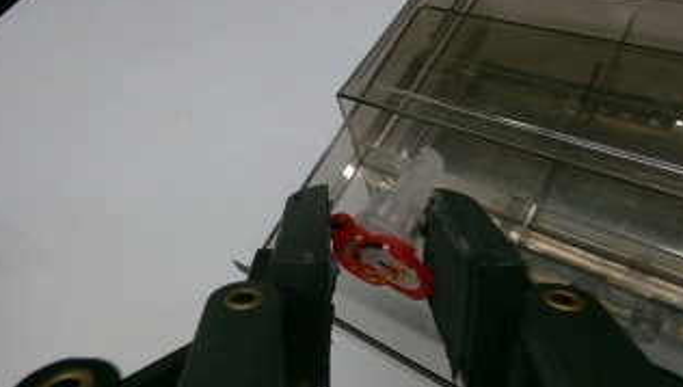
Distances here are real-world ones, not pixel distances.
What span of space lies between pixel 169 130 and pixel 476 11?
0.744ft

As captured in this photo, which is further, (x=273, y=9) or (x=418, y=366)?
(x=273, y=9)

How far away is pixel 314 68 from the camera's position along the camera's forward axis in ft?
1.13

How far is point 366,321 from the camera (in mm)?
237

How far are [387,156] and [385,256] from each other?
0.361ft

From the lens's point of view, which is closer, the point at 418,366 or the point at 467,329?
the point at 467,329

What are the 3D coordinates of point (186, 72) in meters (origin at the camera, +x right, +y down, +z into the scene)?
(-0.125, -0.098, 0.380)

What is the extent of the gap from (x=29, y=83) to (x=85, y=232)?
0.676 feet

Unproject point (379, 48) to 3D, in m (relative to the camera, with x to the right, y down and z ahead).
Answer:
(0.015, -0.057, 0.186)

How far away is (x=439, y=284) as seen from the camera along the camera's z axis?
0.286 feet

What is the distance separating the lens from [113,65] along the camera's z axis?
1.343ft

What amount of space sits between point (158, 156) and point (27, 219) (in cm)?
10.5

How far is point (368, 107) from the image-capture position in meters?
0.18

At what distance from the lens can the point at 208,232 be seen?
0.29 metres

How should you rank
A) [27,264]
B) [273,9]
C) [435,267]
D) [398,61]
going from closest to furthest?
[435,267] → [398,61] → [27,264] → [273,9]

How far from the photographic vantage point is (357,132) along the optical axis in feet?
0.60

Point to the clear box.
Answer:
(573,141)

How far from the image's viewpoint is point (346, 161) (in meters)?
0.19
